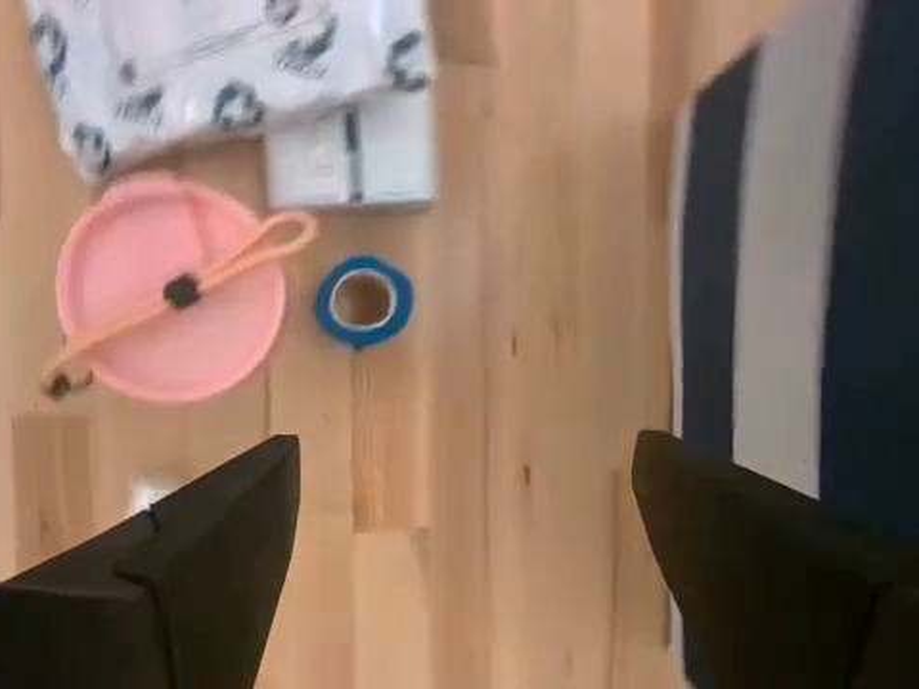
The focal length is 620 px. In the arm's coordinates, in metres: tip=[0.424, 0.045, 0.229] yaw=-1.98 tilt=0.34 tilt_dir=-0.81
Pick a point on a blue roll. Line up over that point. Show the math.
Blue roll: pixel (362, 303)
Going straight down, the gripper lands at: (372, 359)
Gap right in the picture ≈ -0.008 m
Gap up in the picture ≈ 0.030 m
Picture right, in the arm's axes = (cos(yaw), sin(yaw)) = (cos(-1.98), sin(-1.98)) = (-0.398, -0.917)
Picture up, in the arm's axes = (-sin(yaw), cos(yaw)) = (0.917, -0.398)
Move = gap right × picture right + gap up × picture up = -0.008 × (-0.398, -0.917) + 0.030 × (0.917, -0.398) = (0.031, -0.005) m
Target = tip + move = (0.424, 0.045) + (0.031, -0.005) = (0.455, 0.040) m
Distance to move = √(0.031² + (-0.005)²) = 0.031 m
Already lined up (within 0.02 m)? 0.031 ≥ 0.02, so no
